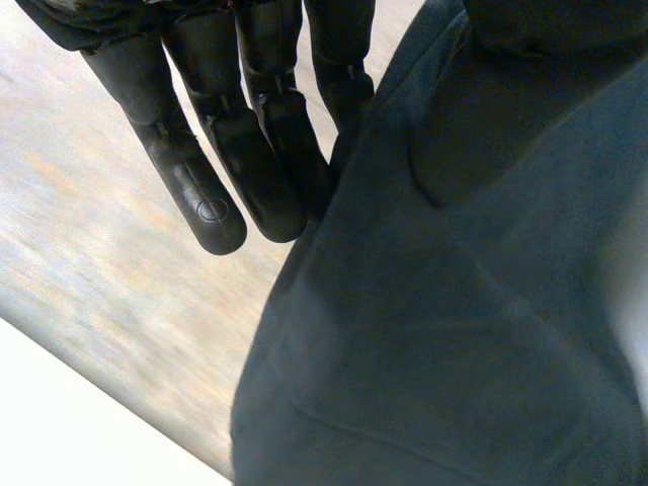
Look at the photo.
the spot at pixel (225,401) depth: 63.7 cm
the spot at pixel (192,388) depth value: 63.2 cm
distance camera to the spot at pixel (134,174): 60.4 cm
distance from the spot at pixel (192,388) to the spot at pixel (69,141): 42.5 cm
